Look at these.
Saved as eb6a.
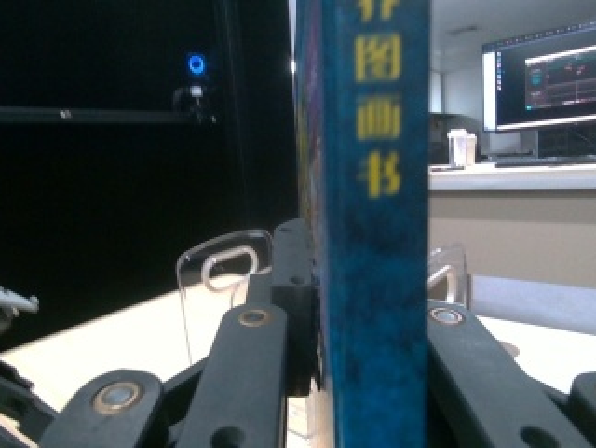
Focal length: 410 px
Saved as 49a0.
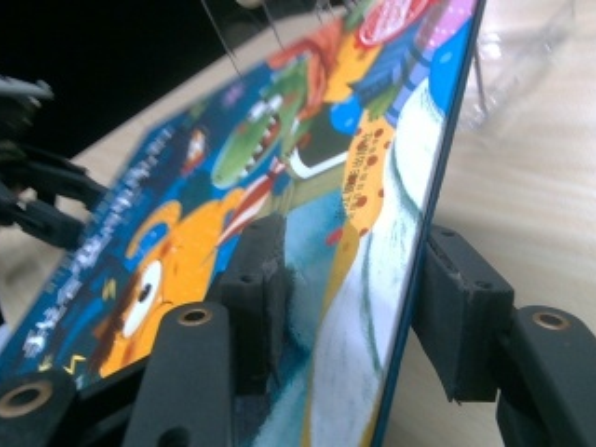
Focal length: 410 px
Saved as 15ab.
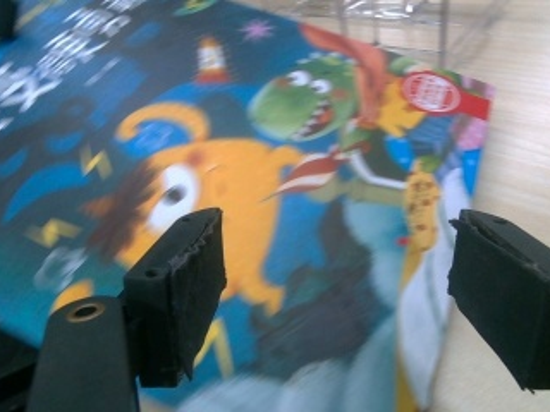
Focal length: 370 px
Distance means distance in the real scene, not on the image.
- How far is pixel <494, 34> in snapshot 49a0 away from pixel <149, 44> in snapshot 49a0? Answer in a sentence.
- The segment joining pixel <494, 34> in snapshot 49a0 and pixel <149, 44> in snapshot 49a0 has a length of 4.0 feet.
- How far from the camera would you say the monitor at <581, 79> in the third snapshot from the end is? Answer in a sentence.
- From the lens, the monitor at <581, 79> in the third snapshot from the end is about 5.1 feet away.
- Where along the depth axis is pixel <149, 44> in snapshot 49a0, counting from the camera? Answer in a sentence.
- From the lens, pixel <149, 44> in snapshot 49a0 is about 4.3 feet away.
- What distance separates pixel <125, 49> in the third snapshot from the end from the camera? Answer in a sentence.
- Pixel <125, 49> in the third snapshot from the end is at a depth of 4.7 feet.
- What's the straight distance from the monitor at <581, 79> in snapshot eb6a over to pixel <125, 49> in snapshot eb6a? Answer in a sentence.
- The vector from the monitor at <581, 79> in snapshot eb6a to pixel <125, 49> in snapshot eb6a has a length of 5.6 feet.
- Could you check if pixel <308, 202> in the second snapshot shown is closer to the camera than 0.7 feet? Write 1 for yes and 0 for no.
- 1
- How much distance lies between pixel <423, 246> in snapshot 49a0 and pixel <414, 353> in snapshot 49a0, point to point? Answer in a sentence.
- From pixel <423, 246> in snapshot 49a0 to pixel <414, 353> in snapshot 49a0 it is 0.3 feet.
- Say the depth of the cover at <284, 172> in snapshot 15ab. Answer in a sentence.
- The depth at the cover at <284, 172> in snapshot 15ab is 0.6 feet.
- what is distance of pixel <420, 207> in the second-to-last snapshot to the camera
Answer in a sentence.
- The distance between the lens and pixel <420, 207> in the second-to-last snapshot is 0.3 feet.
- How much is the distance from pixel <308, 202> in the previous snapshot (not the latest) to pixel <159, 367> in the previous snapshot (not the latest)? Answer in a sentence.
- The distance of pixel <308, 202> in the previous snapshot (not the latest) from pixel <159, 367> in the previous snapshot (not the latest) is about 0.2 feet.
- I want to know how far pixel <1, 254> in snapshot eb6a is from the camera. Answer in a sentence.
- The photo places pixel <1, 254> in snapshot eb6a at a depth of 3.9 feet.
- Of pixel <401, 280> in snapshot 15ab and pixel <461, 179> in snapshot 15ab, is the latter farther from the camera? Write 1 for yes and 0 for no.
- 1
